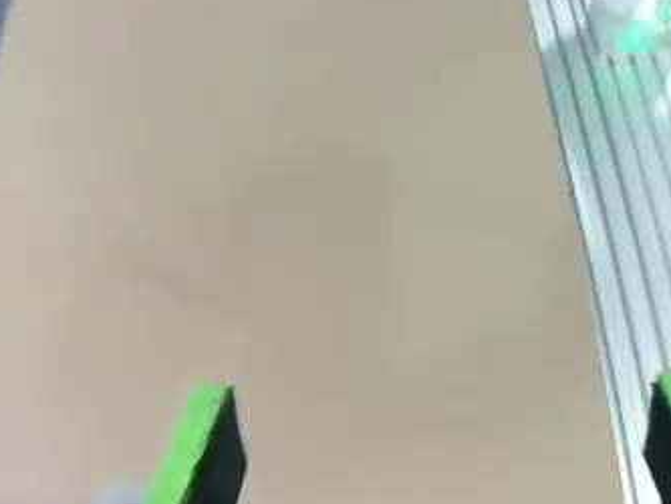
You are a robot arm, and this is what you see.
Query: Tell me how far into the scene the spot at (311, 301) sits, measured from the camera. Roughly is fine.
Result: 616 mm.
Query: Please determine how far apart the spot at (327, 238) and the spot at (375, 121) are. Roughly is fine.
Result: 126 mm.
Query: Tell me how far into the scene the spot at (331, 432) sits, measured from the camera. Roughly is fine.
Result: 572 mm.
Query: Compare the depth of the spot at (609, 107) and the spot at (375, 121). Which is farther?
Result: The spot at (609, 107).
Query: What's the depth to the spot at (327, 238)? Roughly is fine.
Result: 637 mm.
Query: If I'm looking through this camera, how far away is the spot at (321, 204)? Roughly is fine.
Result: 650 mm.
